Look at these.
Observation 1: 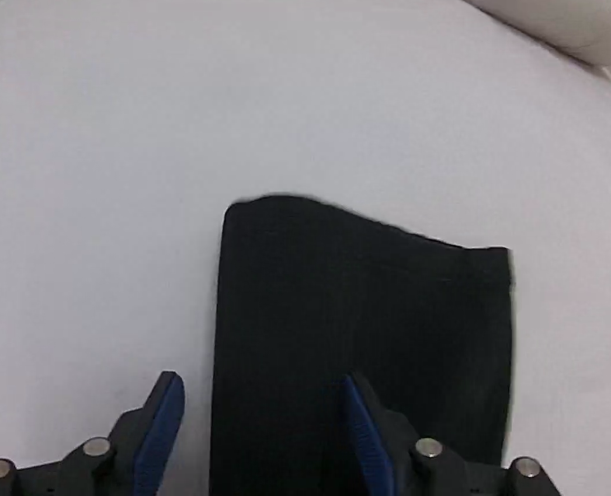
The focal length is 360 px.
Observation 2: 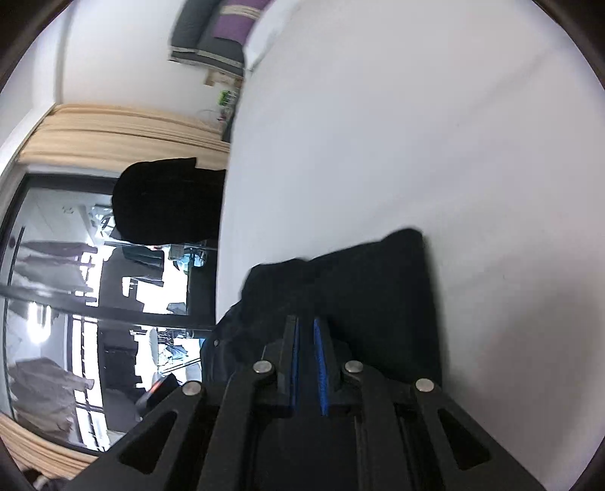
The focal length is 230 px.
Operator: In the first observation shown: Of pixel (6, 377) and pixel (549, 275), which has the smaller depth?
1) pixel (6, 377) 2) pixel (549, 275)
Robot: 1)
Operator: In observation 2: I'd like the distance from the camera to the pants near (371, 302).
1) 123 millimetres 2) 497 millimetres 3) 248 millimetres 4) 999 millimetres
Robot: 1)
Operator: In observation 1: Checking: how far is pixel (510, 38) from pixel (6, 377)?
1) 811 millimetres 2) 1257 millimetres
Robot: 1)
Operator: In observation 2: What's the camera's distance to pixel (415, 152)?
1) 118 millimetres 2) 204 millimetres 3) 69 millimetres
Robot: 1)
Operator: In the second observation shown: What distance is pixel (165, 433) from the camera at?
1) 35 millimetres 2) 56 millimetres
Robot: 2)
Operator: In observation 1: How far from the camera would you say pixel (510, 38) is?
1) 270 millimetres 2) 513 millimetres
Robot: 2)
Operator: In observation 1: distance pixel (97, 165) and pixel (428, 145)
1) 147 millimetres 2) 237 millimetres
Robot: 2)
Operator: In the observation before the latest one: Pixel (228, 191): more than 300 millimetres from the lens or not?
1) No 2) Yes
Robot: 1)
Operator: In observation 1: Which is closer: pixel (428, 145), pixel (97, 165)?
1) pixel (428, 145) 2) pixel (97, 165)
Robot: 2)
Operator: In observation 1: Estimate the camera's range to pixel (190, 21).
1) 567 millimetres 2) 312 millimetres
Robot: 2)
